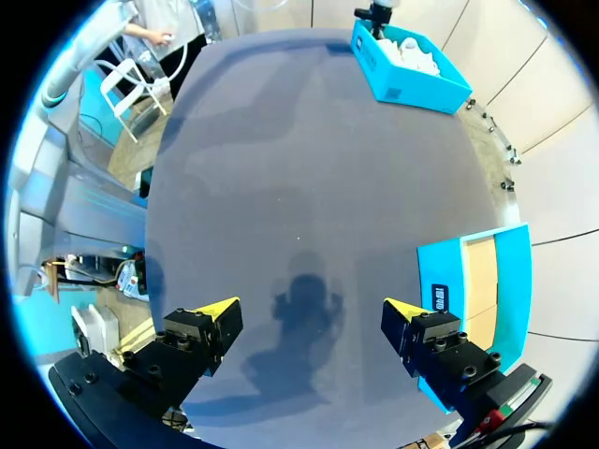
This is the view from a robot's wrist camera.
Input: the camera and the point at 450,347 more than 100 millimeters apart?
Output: Nope.
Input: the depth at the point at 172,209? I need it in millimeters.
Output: About 383 millimeters.
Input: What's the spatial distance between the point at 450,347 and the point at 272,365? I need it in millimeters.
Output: About 390 millimeters.
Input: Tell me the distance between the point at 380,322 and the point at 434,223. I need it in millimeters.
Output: About 253 millimeters.
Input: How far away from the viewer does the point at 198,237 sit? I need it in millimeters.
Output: About 375 millimeters.
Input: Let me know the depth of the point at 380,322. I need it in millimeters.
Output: About 356 millimeters.
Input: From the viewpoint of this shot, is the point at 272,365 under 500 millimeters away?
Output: Yep.
